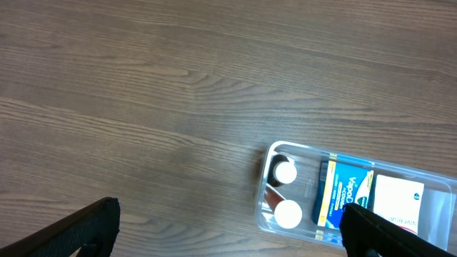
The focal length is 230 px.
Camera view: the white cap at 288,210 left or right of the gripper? right
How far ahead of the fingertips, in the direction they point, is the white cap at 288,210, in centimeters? 14.3 centimeters
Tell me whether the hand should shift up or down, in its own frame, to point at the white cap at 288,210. down
